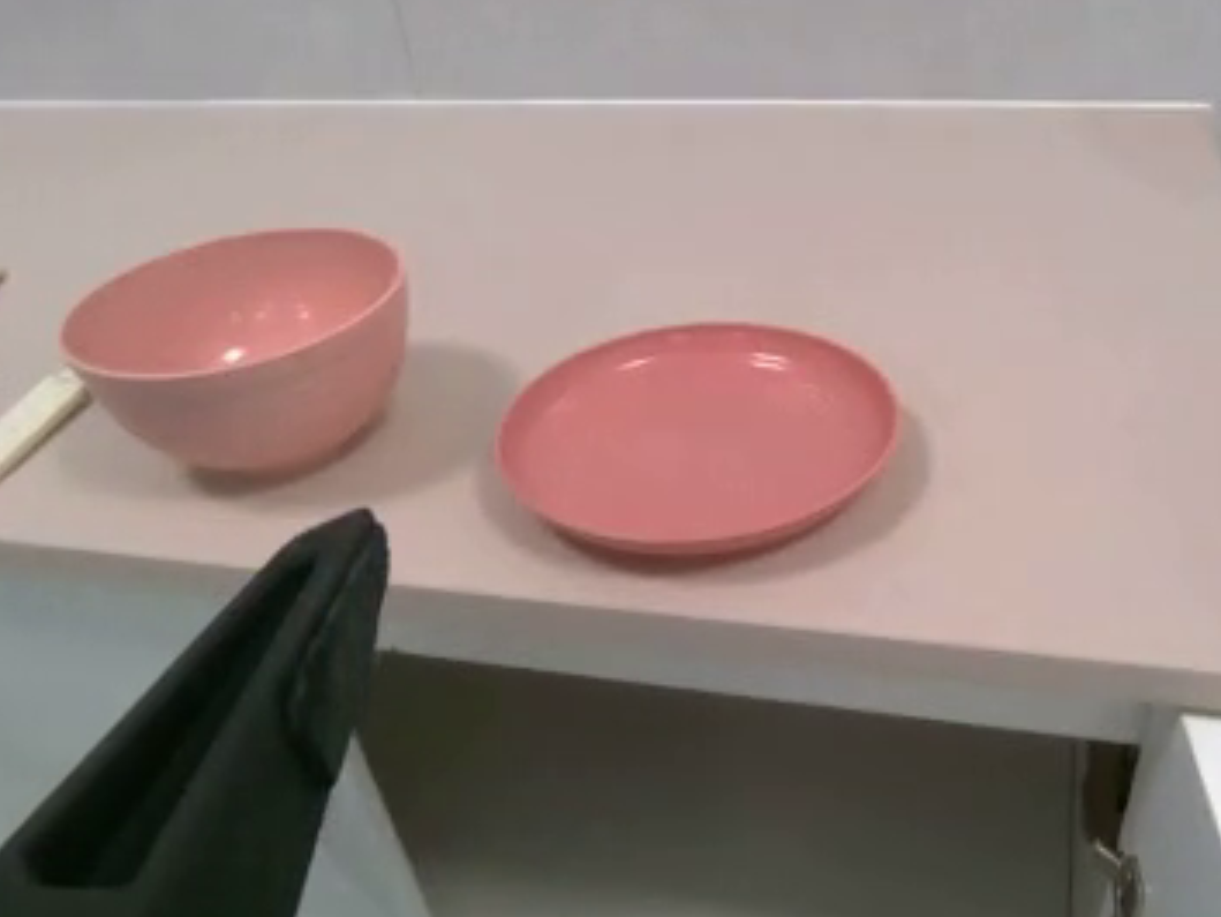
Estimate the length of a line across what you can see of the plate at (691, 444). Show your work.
Physical span ≈ 17.0 cm
Edge pixels: (496, 444), (897, 444)
Apparent span = 897 − 496 = 401 px
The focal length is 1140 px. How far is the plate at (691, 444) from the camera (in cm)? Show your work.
Distance = focal length × physical span / apparent span = 1140 × 17.0 / 401 = 48.3 cm
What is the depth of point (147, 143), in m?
0.903
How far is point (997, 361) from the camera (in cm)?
53.8
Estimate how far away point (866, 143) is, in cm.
77.6
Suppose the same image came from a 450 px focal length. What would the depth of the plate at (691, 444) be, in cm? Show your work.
Distance = focal length × physical span / apparent span = 450 × 17.0 / 401 = 19.1 cm
